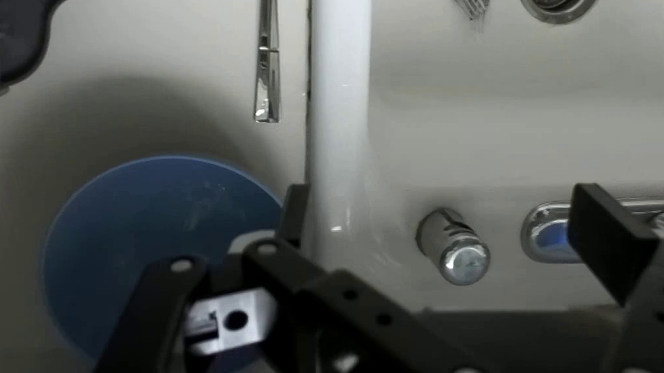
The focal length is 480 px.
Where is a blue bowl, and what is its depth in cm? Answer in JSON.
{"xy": [166, 206], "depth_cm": 36.0}
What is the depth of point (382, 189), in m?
0.41
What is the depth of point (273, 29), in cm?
35.4
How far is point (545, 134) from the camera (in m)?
0.58
